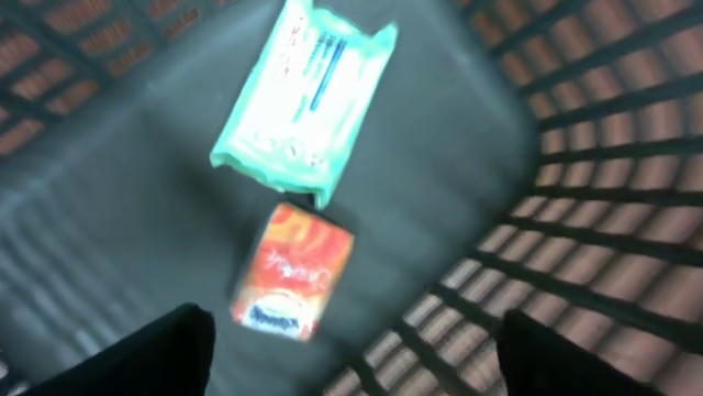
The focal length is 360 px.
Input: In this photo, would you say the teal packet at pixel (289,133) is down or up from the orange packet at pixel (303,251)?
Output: up
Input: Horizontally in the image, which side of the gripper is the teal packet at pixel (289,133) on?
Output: left
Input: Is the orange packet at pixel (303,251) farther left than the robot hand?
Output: yes
